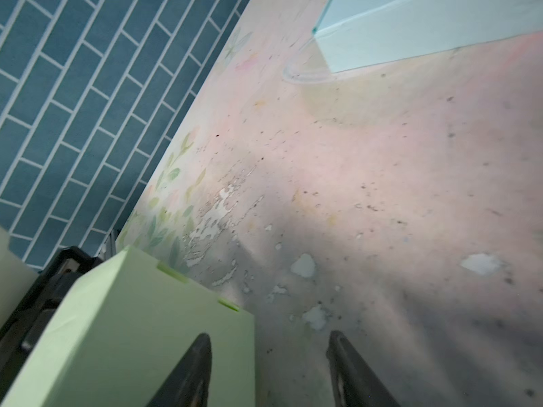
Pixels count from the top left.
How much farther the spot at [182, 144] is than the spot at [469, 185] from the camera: 13.7 in.
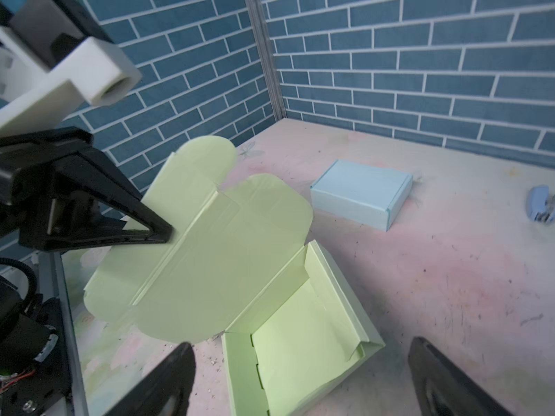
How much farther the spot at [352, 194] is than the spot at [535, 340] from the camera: 7.0 in.
